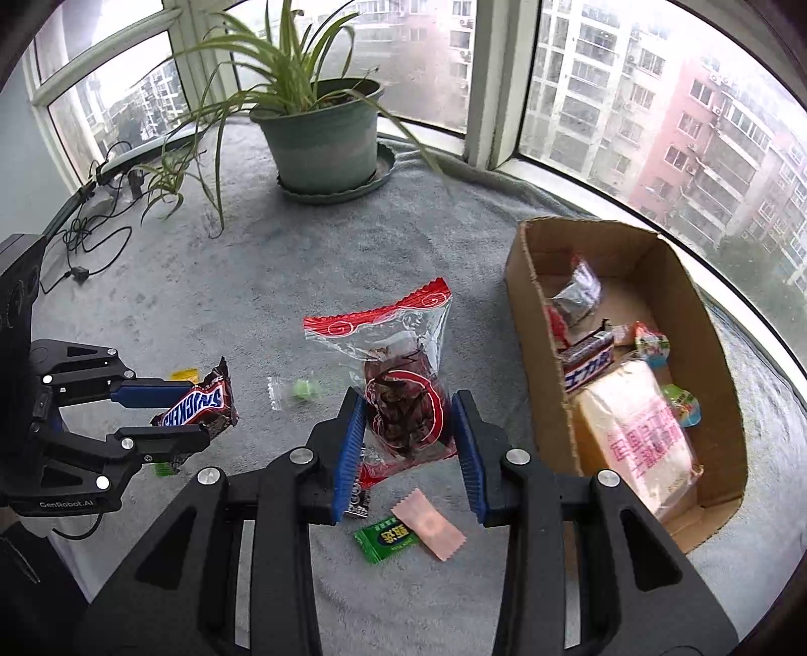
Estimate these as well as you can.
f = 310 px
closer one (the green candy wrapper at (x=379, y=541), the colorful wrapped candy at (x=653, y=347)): The green candy wrapper
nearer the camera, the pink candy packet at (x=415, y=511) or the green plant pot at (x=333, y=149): The pink candy packet
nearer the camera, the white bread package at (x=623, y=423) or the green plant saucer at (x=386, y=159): The white bread package
